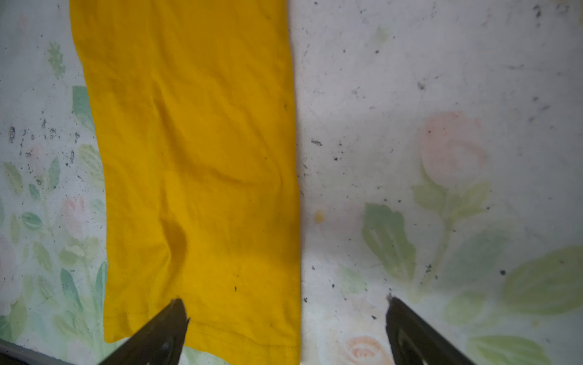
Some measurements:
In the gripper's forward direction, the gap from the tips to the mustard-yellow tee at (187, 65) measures 12.4 cm.
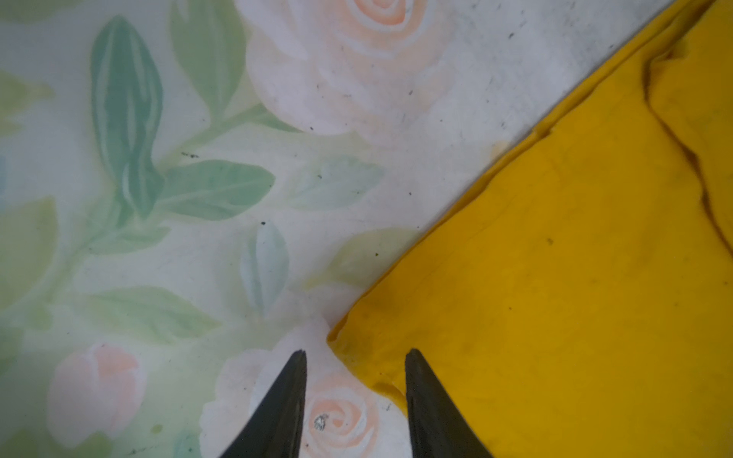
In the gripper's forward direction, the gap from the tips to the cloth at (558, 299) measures 3.6 cm.
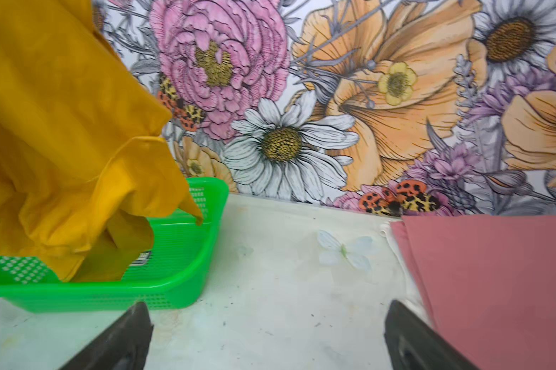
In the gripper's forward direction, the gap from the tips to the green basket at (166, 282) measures 15.9 cm.
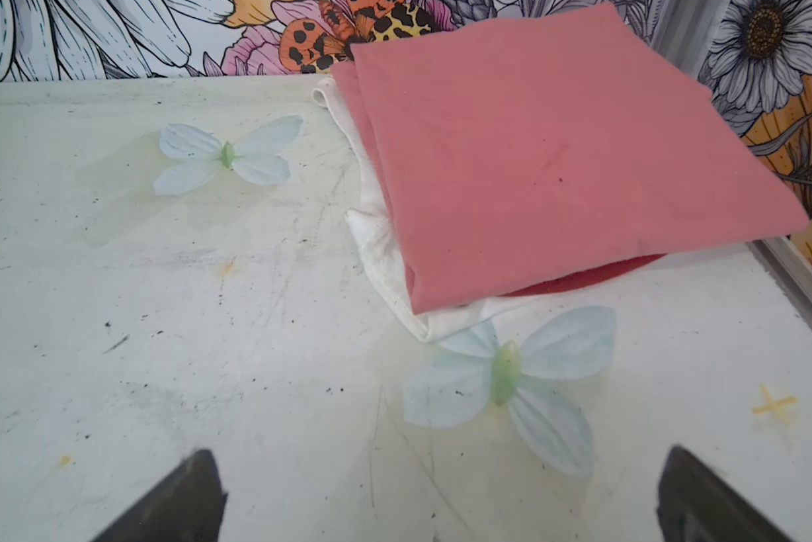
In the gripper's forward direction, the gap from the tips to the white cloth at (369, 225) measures 16.4 cm.
